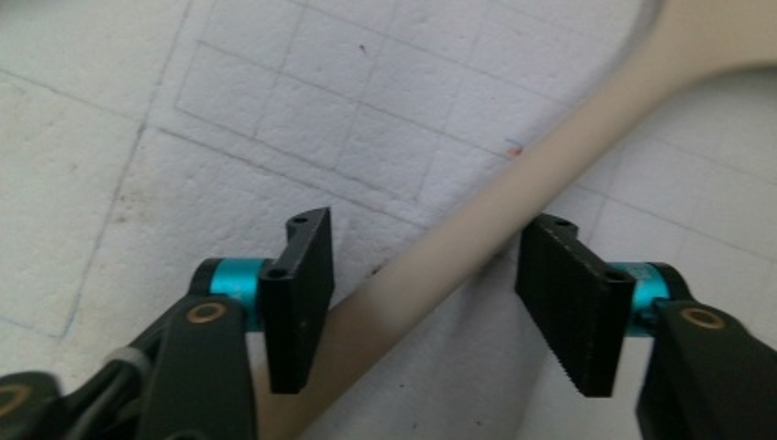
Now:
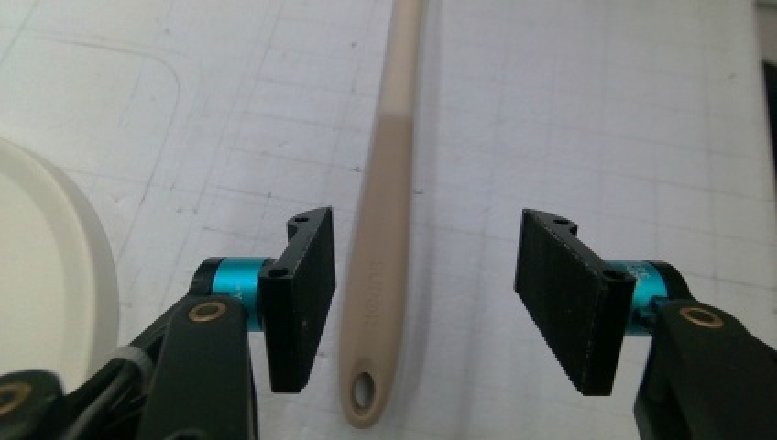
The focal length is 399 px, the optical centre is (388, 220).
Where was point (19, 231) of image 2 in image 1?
out of view
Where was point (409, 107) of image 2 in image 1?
out of view
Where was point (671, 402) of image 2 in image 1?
on the gripper
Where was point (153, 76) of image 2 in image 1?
out of view
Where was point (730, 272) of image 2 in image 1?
out of view
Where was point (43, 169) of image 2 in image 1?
out of view
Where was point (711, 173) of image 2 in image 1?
out of view
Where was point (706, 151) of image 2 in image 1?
out of view
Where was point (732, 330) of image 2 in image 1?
on the gripper
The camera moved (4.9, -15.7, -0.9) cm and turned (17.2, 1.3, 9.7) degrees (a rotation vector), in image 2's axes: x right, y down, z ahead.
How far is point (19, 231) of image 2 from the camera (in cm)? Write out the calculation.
In image 1: out of view, so can't triangulate
Estimated depth ≈ 16.4 cm
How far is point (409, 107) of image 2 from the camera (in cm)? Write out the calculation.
In image 1: out of view, so can't triangulate
Estimated depth ≈ 17.4 cm
